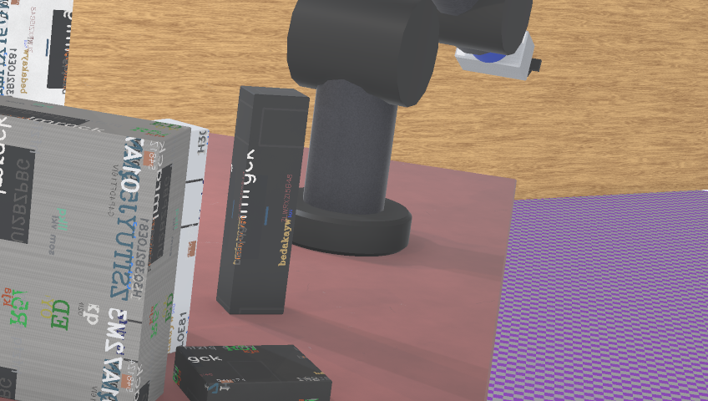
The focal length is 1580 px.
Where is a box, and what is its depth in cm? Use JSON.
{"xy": [262, 200], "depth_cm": 127.2}
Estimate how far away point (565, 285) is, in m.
4.095
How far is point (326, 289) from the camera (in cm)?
139.3
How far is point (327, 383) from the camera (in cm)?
108.9
